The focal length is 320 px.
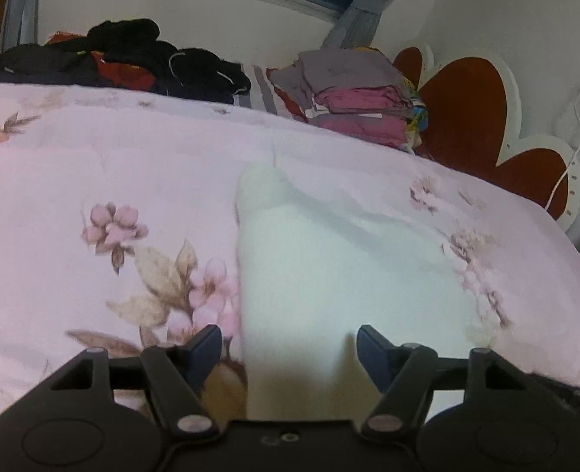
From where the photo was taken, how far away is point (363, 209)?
0.357 m

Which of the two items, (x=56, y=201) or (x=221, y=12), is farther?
(x=221, y=12)

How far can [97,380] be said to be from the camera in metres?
0.070

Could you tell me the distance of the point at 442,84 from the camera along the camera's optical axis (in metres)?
1.351

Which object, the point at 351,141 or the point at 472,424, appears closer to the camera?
the point at 472,424

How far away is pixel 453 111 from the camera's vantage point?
1288mm

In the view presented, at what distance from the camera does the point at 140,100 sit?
0.371 m

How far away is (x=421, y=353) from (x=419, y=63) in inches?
73.27

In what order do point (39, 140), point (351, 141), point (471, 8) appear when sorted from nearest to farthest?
point (39, 140) → point (351, 141) → point (471, 8)

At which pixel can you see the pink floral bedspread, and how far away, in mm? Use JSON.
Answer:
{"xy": [81, 176], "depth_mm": 235}

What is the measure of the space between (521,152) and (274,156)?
110.0cm

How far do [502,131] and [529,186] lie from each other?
0.270m

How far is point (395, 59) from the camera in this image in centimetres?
172.1

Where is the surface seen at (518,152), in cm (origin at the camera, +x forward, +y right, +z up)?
(98.0, 86.8, 33.2)

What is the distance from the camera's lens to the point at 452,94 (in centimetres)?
129.3

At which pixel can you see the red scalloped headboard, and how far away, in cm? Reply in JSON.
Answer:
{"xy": [467, 107], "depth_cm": 120.9}

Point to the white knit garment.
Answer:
(342, 264)

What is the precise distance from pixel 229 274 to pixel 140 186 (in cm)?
11.4

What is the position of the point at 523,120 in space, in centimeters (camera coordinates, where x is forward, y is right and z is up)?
(100.3, 94.8, 48.9)

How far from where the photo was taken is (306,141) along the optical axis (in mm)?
420
